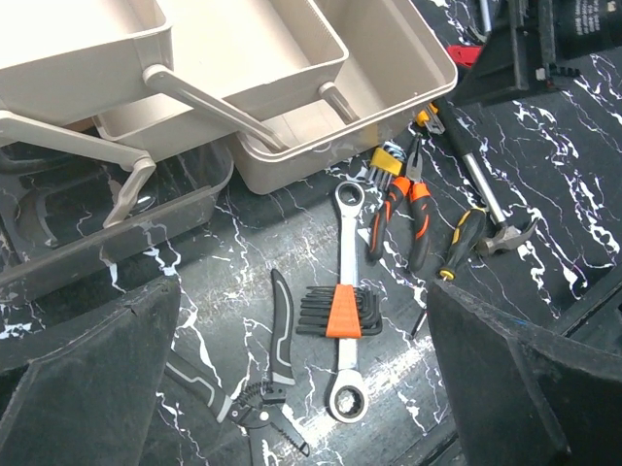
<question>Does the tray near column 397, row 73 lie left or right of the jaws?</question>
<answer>Right.</answer>
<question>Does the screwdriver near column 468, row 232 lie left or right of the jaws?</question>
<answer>Right.</answer>
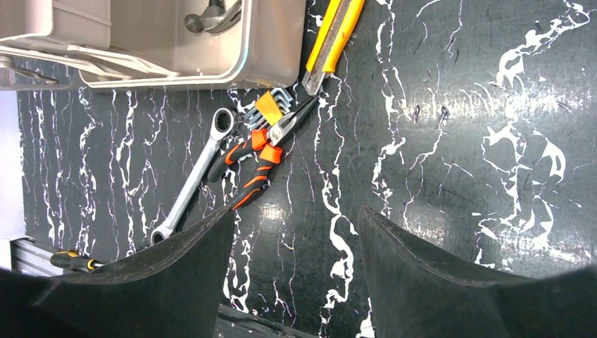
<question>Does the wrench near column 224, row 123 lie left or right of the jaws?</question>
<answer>Left.</answer>
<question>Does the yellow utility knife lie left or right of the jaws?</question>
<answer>Right.</answer>
